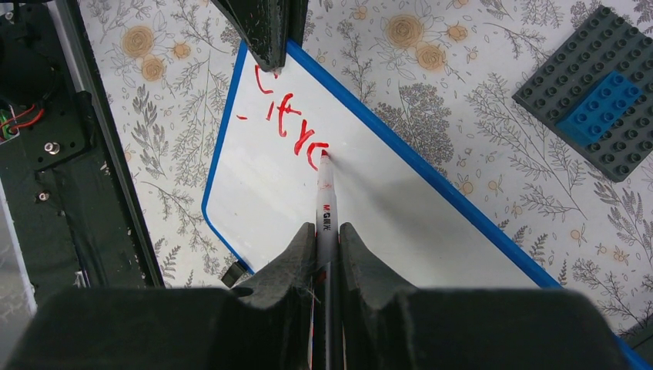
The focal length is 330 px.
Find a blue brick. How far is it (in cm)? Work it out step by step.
Location: (597, 116)
Edges: (572, 137), (628, 80)
Span in the image = sqrt((628 - 572)^2 + (137 - 80)^2) = 80 px
Real span ≈ 6.9 cm
Depth = focal length * real span / span in the image = 330 * 6.9 / 80 = 28.5 cm
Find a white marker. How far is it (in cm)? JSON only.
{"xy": [325, 193], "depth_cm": 15.8}
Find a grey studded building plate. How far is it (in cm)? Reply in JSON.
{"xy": [570, 73], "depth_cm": 32.4}
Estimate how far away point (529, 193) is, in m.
0.322
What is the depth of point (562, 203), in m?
0.319
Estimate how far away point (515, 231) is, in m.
0.318
